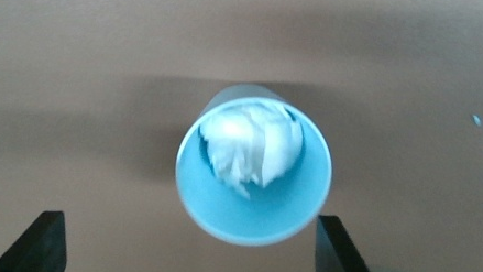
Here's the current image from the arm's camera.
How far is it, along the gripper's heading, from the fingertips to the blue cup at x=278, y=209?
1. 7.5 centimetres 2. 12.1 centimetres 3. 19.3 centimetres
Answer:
1. 7.5 centimetres
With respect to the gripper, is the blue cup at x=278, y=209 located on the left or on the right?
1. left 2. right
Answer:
2. right
